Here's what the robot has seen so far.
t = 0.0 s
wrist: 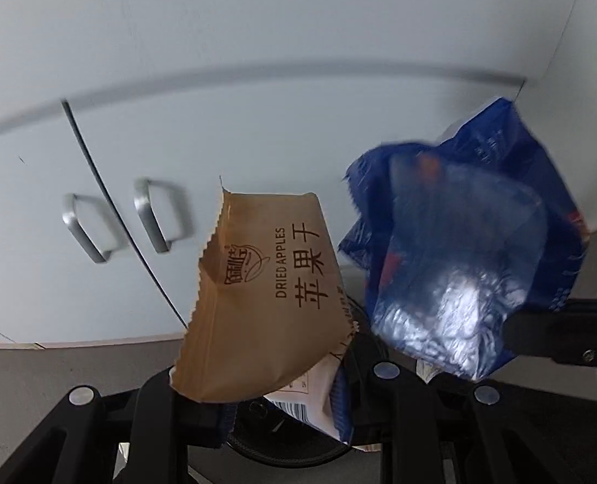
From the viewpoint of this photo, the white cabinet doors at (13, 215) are 24.1 centimeters away.
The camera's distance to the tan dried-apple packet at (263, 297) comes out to 8.4 centimeters.
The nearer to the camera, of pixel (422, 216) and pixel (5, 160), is pixel (422, 216).
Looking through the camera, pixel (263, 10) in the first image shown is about 15.9 centimeters away.
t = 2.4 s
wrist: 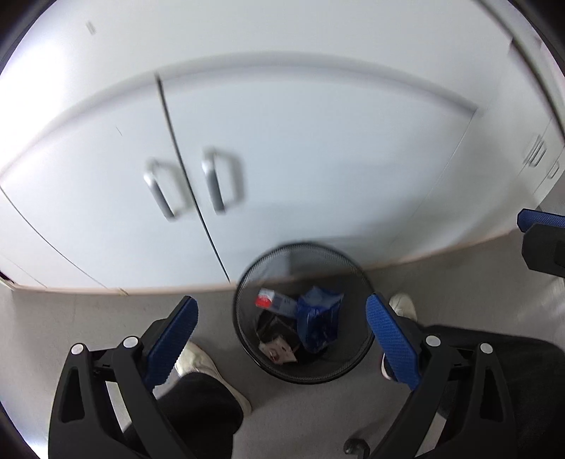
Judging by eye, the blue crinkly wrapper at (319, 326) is 45.7 centimeters from the camera.
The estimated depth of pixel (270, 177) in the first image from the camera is 30.3 centimeters.
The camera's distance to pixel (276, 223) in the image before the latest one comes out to 10.4 centimeters.
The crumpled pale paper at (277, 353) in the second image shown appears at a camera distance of 42.7 centimeters.
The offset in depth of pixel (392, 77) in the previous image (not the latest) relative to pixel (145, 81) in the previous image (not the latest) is 4.7 centimeters.
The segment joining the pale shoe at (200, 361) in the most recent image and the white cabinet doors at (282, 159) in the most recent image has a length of 50.7 centimeters.
